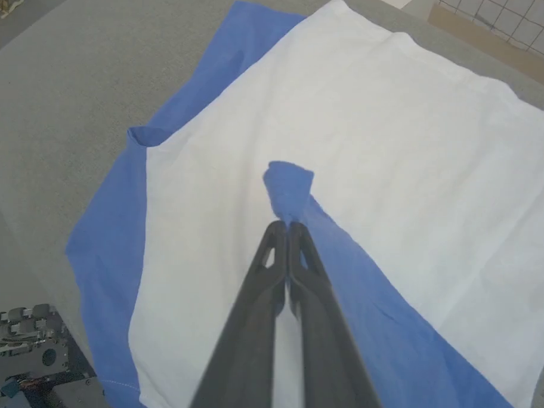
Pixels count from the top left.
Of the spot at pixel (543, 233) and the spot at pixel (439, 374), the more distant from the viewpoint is the spot at pixel (543, 233).
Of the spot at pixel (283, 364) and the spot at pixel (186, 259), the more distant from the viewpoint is the spot at pixel (186, 259).
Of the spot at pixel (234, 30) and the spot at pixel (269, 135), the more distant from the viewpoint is the spot at pixel (234, 30).
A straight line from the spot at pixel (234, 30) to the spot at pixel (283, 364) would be 32.6 centimeters long.
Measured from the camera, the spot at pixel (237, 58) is 30.2 centimeters away.
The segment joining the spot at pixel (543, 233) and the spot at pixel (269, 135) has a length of 22.0 centimeters.
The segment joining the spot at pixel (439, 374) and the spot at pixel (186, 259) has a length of 18.6 centimeters.
